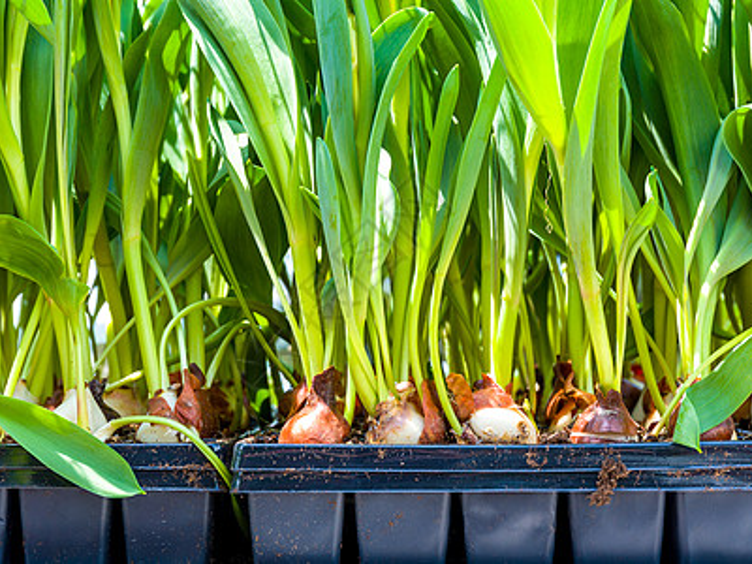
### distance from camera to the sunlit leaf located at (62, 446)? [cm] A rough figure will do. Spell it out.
fifty centimetres

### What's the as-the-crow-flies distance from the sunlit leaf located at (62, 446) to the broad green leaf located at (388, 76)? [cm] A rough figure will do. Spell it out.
twenty-two centimetres

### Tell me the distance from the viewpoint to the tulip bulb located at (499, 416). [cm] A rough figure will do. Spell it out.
fifty-five centimetres

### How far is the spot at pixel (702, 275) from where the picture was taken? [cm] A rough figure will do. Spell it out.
fifty-eight centimetres

